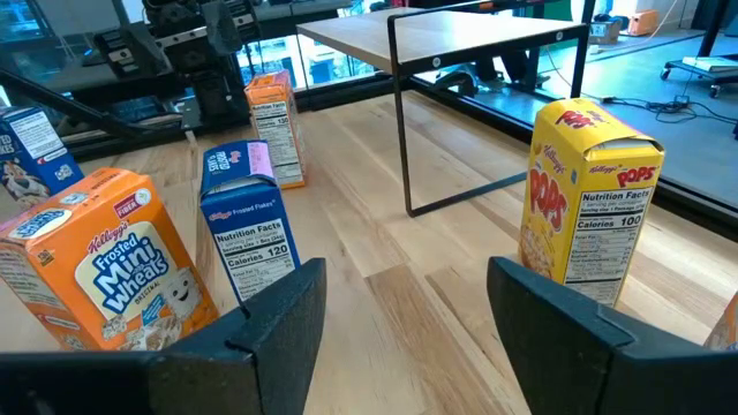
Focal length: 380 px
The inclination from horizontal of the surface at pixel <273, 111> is 89 degrees.
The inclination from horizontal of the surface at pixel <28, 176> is 90 degrees.
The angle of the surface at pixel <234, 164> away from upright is 90 degrees.
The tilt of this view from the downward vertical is 58 degrees.
